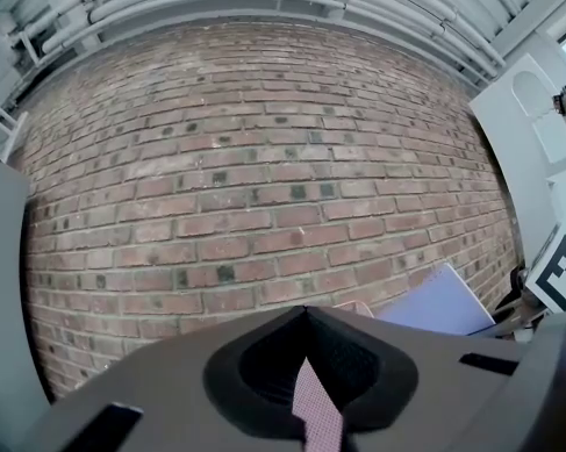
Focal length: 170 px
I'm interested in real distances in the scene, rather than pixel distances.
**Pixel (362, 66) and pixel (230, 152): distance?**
About 76.2 cm

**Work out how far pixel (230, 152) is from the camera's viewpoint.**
About 44.9 cm

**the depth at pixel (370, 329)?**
About 7.2 cm

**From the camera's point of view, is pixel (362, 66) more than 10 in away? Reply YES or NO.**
YES

